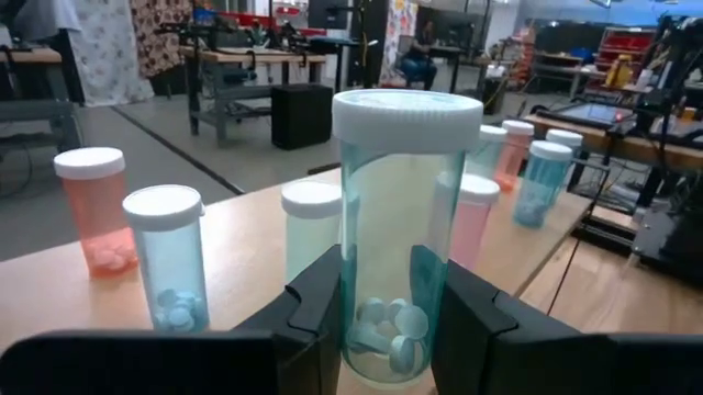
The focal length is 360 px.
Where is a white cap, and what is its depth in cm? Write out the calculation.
Position in the image: (393, 121)
Opposite edges: (333, 118), (479, 125)
Apparent span = sqrt((479 - 333)^2 + (125 - 118)^2) = 146 px
Actual span: about 2.6 cm
Distance = focal length * actual span / apparent span = 360 * 2.6 / 146 = 6.4 cm
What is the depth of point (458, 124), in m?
0.060
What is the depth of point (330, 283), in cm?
7.7
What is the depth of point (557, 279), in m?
0.430
